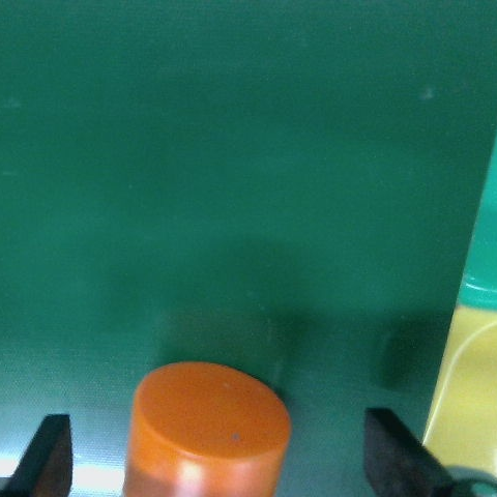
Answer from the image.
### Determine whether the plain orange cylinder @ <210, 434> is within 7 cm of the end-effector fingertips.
yes

